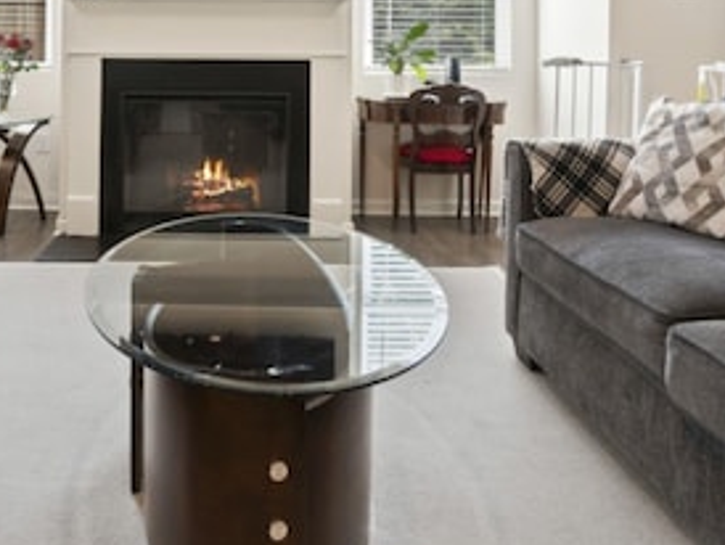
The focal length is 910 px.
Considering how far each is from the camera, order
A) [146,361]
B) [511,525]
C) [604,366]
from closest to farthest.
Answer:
1. [146,361]
2. [511,525]
3. [604,366]

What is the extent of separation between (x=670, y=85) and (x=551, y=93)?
794 mm

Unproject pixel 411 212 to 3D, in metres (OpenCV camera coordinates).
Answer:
(0.25, -0.34, 5.11)

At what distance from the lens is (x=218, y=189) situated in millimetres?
4861

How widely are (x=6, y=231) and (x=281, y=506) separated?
151 inches

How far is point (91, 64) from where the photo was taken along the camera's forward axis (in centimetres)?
452

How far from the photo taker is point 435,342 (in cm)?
165

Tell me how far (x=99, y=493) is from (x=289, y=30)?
129 inches

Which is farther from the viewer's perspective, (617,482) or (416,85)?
(416,85)

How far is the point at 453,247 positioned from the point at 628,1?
1.48 meters

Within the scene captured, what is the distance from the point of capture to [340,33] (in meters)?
4.67

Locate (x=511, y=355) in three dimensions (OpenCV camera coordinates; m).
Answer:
(0.43, 0.24, 2.90)

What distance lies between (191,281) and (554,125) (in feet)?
12.1

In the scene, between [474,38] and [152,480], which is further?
[474,38]

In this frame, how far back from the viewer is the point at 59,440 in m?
2.07

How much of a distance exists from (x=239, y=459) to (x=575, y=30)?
13.7 feet

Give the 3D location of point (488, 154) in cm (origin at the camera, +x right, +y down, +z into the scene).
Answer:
(69, -67, 525)

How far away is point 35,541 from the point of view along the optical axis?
1.62 meters

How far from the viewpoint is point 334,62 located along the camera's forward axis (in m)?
4.70

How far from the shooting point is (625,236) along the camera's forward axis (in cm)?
241

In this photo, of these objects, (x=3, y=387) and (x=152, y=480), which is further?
(x=3, y=387)

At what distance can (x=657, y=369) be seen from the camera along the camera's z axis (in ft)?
6.10

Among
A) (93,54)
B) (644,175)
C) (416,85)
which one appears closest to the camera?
(644,175)
